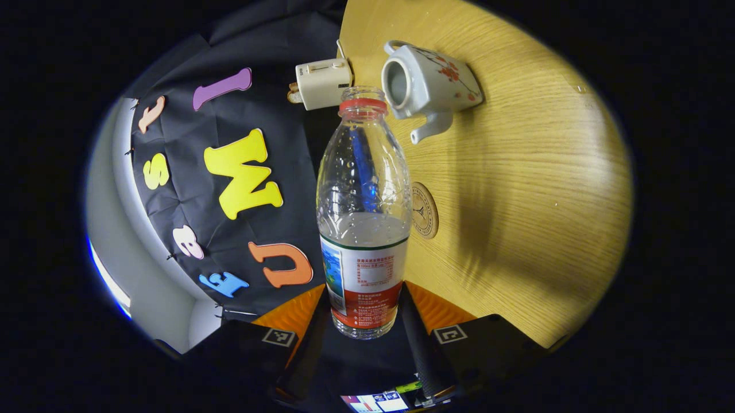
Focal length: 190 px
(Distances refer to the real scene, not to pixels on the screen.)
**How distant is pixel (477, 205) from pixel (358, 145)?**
About 6.0 inches.

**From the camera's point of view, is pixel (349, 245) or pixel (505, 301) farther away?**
The farther one is pixel (505, 301).

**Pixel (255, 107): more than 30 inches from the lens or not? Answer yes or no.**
no

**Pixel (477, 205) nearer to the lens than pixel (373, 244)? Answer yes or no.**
no

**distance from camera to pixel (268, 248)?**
Somewhere near 26.2 inches.

